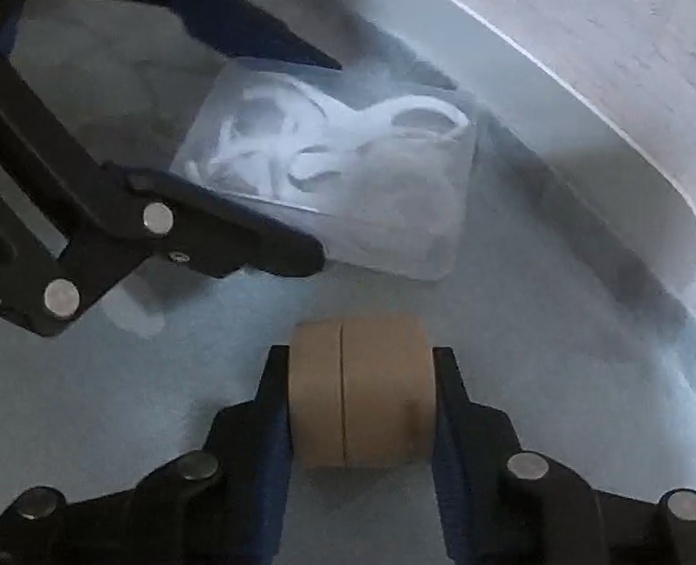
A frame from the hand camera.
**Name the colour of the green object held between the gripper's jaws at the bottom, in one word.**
Brown

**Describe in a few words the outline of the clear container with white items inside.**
Rectangular with rounded corners

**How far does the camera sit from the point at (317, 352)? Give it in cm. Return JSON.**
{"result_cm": 11.2}

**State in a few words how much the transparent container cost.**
Can't tell from the photo

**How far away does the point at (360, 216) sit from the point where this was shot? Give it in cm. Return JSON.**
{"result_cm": 16.2}

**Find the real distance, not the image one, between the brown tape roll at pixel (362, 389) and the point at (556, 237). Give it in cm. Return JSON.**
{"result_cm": 9.5}

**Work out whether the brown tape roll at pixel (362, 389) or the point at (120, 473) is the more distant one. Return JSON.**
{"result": "point at (120, 473)"}

